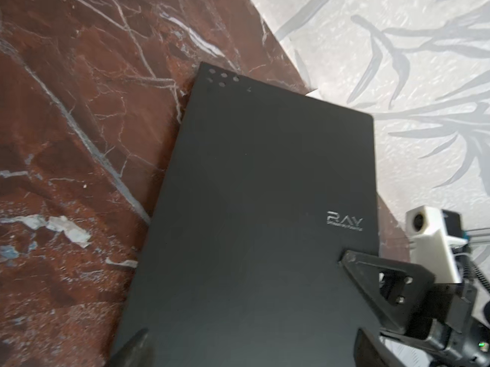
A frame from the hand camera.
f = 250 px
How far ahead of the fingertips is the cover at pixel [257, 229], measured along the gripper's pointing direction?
~0.151 m

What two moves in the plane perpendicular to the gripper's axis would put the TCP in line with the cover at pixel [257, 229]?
0.007 m right, 0.049 m down

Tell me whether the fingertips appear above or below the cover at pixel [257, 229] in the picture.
below

